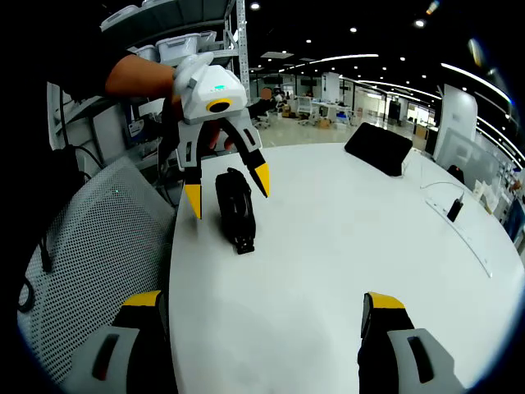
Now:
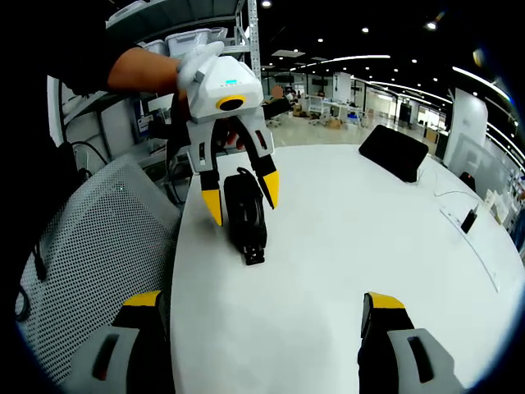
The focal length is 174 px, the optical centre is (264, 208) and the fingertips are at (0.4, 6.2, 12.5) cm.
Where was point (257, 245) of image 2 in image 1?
[248, 236]
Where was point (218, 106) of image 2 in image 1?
[208, 108]
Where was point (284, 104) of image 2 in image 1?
[269, 104]
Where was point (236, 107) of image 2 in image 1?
[224, 109]
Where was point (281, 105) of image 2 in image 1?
[265, 105]
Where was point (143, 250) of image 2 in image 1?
[141, 248]
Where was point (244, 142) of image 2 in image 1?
[233, 140]
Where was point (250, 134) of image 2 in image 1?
[239, 132]
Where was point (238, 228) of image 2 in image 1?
[229, 220]
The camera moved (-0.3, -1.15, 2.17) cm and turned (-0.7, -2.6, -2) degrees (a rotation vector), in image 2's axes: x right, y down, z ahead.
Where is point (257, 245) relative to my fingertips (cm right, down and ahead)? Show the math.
Same point in image 1: (248, 236)
Lens distortion: small
With the camera's turn undone = (248, 236) rotated by (0.7, 2.6, 2) degrees = (255, 233)
Shift in y = 233 - 245 = -12 px
Pixels from centre = 233 - 208 = 25 px
Depth = (focal length * move down - pixels from centre * move ahead) / shift = (174 * (-1.15) - 25 * 2.17) / (-12) = (-200.1 - 54.25) / (-12) = -254.35 / (-12) = 21.2 cm
Right of the camera = (x - centre x) * depth / focal length = (257 - 264) * 21.2 / 174 = -0.9 cm
Down from the camera = (y - centre y) * depth / focal length = (245 - 208) * 21.2 / 174 = 4.5 cm
Offset = (right, down, depth) - fingertips = (-0.9, 4.5, 21.2) - (0.4, 6.2, 12.5) = (-1.3, -1.7, 8.7) cm
Between the fingers? no
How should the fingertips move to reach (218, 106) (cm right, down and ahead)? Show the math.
Same point in image 1: (208, 108)
Lens distortion: too large to triangulate
Depth ~ 13.5 cm
Right of the camera ~ -4.1 cm
Down from the camera ~ -9.3 cm
Offset = (right, down, depth) - fingertips = (-4.1, -9.3, 13.5) - (0.4, 6.2, 12.5) = (-4.5, -15.5, 1.0) cm
Between the fingers? no
